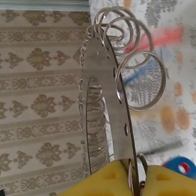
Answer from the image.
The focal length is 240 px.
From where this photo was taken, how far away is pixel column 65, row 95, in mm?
about 762 millimeters
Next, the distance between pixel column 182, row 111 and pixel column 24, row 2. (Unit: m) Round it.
about 0.63 meters
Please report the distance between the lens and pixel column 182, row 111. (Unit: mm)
about 308 millimeters
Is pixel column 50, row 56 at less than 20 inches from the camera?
no
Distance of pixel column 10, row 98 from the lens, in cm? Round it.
about 73 centimeters
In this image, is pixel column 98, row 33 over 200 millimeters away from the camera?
no
